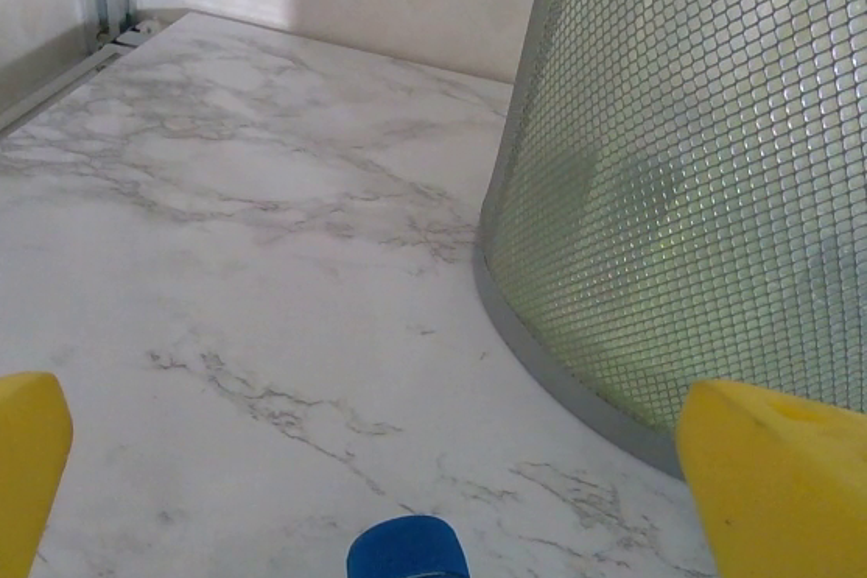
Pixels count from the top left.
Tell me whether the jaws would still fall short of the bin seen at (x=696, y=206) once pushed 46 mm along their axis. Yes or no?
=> Yes.
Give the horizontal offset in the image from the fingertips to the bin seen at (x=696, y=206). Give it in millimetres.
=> Right: 94 mm.
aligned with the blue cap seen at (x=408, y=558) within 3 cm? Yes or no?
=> No.
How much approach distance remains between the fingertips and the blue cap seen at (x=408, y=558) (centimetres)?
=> 1.9 cm.
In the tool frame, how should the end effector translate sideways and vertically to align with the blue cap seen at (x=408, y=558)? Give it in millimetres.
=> Right: 9 mm, down: 71 mm.
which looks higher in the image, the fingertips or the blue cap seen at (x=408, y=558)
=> The fingertips.
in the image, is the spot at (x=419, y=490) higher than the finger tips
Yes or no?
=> No.
